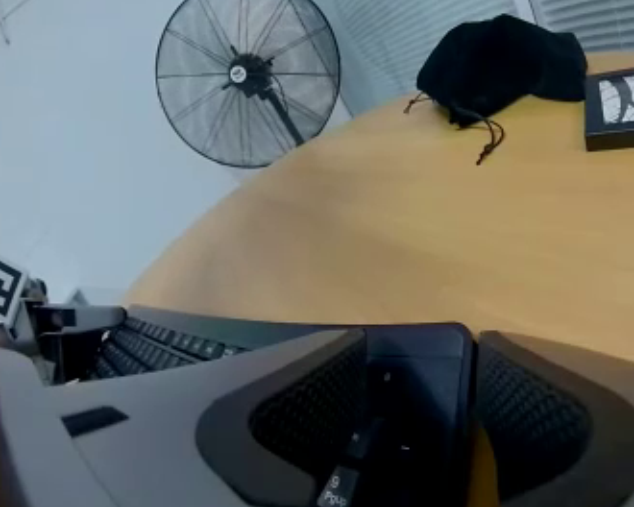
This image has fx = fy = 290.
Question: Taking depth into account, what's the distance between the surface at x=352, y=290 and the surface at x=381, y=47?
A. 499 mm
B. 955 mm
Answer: B

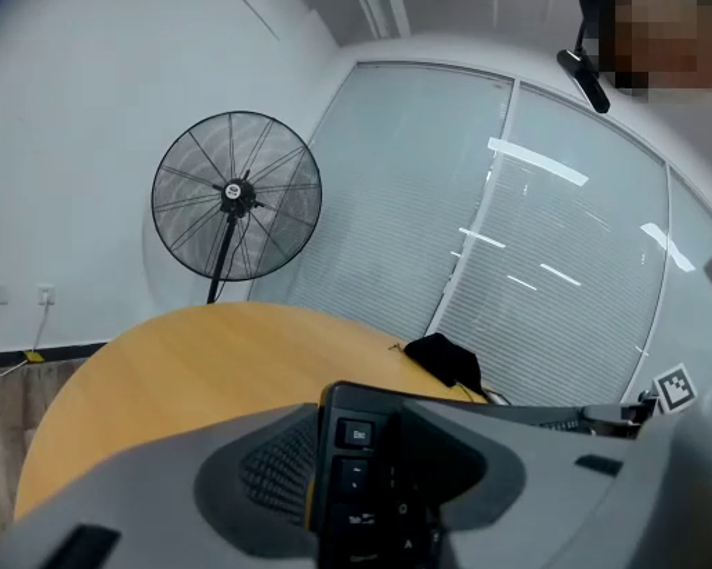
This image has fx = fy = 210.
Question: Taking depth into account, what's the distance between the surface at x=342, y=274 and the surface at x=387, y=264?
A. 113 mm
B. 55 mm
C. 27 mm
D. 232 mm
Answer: D

